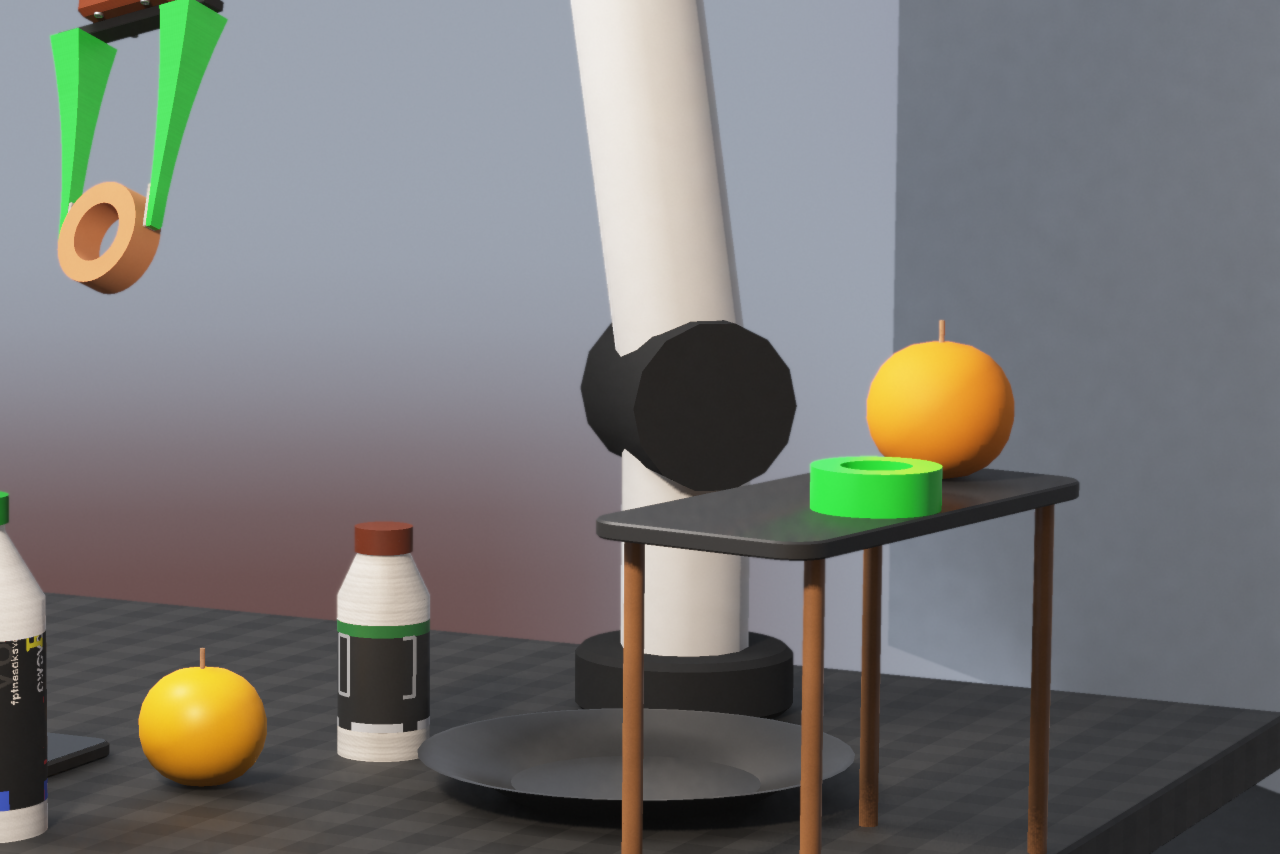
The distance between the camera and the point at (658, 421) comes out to 2.08 meters.
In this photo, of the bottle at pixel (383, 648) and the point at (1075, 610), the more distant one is the point at (1075, 610).
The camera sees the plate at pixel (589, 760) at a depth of 2.00 meters.
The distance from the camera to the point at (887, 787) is 1.96 meters.
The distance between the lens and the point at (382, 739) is 2.01 meters.
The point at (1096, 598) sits 6.46 meters from the camera.
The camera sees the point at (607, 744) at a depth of 2.02 meters.
